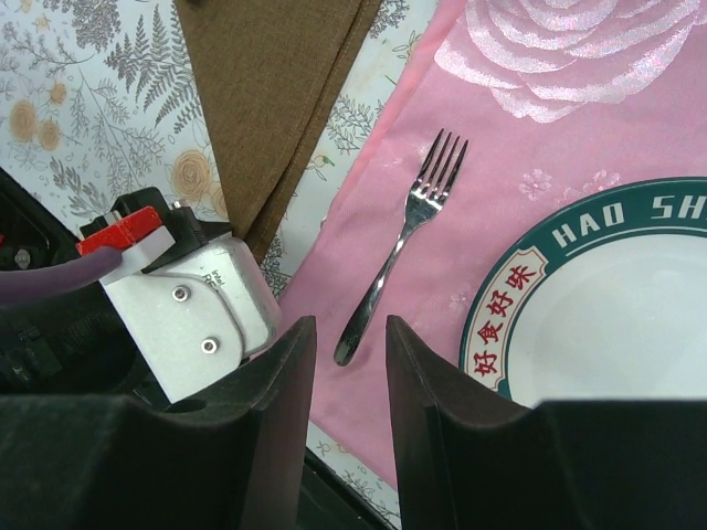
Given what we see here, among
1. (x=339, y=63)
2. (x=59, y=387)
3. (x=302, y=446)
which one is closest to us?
(x=302, y=446)

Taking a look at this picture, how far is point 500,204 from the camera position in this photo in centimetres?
25.0

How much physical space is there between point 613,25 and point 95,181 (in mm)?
399

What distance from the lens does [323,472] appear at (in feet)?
1.025

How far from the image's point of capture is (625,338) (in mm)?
227

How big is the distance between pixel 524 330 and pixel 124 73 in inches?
14.51

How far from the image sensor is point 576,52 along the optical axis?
22.9cm

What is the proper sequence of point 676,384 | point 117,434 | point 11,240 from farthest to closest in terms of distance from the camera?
point 11,240 > point 676,384 > point 117,434

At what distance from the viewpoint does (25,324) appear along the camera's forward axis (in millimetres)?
175

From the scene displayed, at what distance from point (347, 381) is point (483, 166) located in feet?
0.535

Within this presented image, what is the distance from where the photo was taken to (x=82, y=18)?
1.228 ft

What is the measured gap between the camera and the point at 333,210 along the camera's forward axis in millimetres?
285

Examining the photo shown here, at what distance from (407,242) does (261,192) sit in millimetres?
112

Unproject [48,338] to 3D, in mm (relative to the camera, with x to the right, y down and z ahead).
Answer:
(-126, 28, 177)

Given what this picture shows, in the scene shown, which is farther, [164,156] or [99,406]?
[164,156]

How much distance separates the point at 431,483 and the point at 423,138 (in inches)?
8.98

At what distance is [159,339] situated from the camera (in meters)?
0.146

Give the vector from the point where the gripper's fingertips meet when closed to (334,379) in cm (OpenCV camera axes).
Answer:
(-1.2, 5.6, 14.8)

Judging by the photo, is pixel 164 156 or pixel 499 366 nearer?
pixel 499 366

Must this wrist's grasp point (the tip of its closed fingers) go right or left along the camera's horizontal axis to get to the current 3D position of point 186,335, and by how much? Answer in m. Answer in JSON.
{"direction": "left", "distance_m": 0.055}

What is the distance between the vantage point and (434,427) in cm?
6.1

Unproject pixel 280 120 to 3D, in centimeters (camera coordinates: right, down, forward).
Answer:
(-5.2, -10.4, 30.3)

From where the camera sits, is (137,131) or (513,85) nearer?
(513,85)

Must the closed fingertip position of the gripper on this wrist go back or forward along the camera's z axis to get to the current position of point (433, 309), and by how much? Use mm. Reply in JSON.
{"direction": "forward", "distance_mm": 118}

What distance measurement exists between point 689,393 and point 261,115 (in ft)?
1.004

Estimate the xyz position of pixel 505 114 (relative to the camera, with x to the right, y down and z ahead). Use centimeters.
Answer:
(8.5, -8.8, 24.4)

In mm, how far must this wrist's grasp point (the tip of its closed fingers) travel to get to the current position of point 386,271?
128
